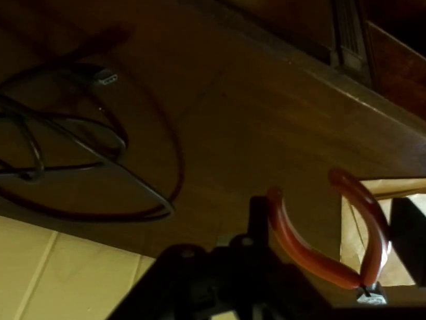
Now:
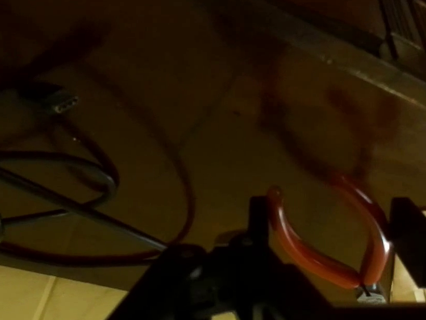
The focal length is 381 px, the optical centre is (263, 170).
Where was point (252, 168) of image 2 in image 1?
[232, 140]
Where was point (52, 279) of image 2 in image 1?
[54, 234]
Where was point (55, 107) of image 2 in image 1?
[101, 81]
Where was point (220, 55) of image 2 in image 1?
[214, 53]
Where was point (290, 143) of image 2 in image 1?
[261, 121]
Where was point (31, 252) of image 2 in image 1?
[42, 207]
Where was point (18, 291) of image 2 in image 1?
[24, 244]
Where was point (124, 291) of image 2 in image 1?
[115, 250]
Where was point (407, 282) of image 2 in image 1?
[352, 244]
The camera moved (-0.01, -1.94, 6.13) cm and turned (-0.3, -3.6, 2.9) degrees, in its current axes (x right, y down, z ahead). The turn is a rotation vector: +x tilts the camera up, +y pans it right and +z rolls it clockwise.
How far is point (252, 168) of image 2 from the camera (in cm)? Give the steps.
Match in image 1: (232, 140)
Lens distortion: small
With the camera's turn undone = (232, 140) rotated by (0.3, 3.6, -2.9) degrees = (254, 139)
Shift in y = 139 - 168 = -29 px
Pixels from centre = 139 - 170 = -31 px
Depth = (focal length * move down - pixels from centre * move ahead) / shift = (381 * (-1.94) - (-31) * 6.13) / (-29) = (-739.14 - (-190.03)) / (-29) = -549.11 / (-29) = 18.9 cm
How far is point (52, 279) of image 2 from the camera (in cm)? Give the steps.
Match in image 1: (54, 234)
Lens distortion: small
With the camera's turn undone = (54, 234) rotated by (0.3, 3.6, -2.9) degrees = (88, 240)
Shift in y = 240 - 279 = -39 px
Pixels from centre = 240 - 170 = 70 px
Depth = (focal length * move down - pixels from centre * move ahead) / shift = (381 * (-1.94) - 70 * 6.13) / (-39) = (-739.14 - 429.1) / (-39) = -1168.24 / (-39) = 30.0 cm
